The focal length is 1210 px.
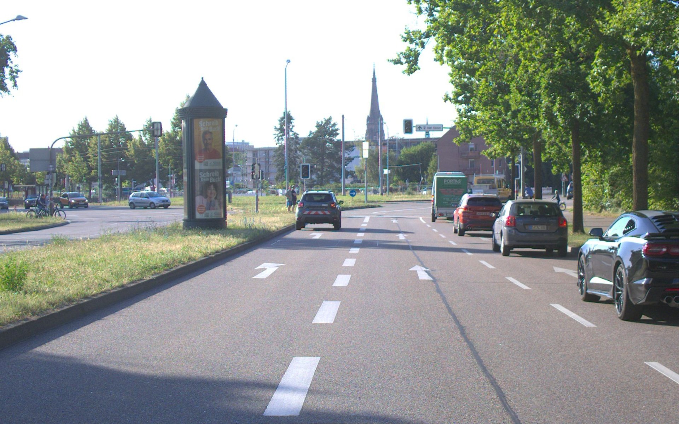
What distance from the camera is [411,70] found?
35298 millimetres

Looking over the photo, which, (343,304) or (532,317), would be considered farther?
(343,304)

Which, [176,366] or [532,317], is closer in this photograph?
[176,366]

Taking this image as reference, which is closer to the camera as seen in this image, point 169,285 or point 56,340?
point 56,340

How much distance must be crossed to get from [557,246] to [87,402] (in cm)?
2268

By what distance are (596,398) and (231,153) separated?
110 ft

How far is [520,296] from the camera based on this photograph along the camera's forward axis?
18435 millimetres

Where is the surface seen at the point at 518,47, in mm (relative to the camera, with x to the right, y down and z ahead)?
(6424, -5654, 42964)

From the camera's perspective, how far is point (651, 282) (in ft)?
44.4

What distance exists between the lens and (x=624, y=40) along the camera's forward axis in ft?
95.7

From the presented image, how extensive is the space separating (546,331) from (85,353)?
5.21 meters

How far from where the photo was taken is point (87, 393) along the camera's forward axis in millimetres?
9297

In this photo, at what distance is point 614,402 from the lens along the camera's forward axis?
908cm

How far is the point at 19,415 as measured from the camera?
837 centimetres

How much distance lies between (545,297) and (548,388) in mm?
8877

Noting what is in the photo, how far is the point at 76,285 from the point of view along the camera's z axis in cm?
1674

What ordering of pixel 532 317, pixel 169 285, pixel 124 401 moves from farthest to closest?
pixel 169 285, pixel 532 317, pixel 124 401

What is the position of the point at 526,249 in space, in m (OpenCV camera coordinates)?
(4.80, 1.06, 30.83)

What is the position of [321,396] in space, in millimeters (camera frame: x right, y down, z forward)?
(-118, 1428, 9193)

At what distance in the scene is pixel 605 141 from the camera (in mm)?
44425

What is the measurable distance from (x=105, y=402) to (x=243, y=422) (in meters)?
1.28

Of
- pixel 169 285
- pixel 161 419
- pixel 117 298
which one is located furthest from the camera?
pixel 169 285

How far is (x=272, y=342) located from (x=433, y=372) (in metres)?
2.49
